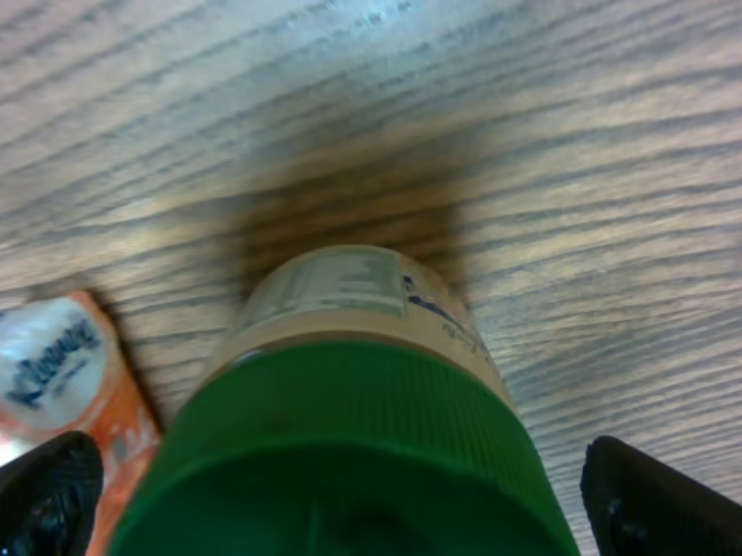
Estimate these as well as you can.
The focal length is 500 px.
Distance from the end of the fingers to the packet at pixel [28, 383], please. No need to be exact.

7 cm.

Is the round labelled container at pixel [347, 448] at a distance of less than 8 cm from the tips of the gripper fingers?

Yes.

